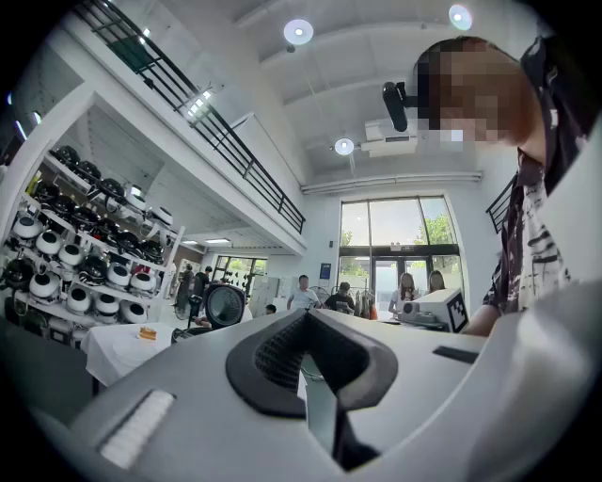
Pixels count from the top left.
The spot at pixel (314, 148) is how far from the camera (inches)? 169.9 in
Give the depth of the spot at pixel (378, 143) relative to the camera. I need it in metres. 3.176 m
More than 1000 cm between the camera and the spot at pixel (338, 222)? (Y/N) N
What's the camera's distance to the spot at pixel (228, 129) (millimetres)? 2074 mm
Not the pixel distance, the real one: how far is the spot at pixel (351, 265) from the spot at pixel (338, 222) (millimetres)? 1386 mm
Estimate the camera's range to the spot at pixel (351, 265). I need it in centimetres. 391.2 cm
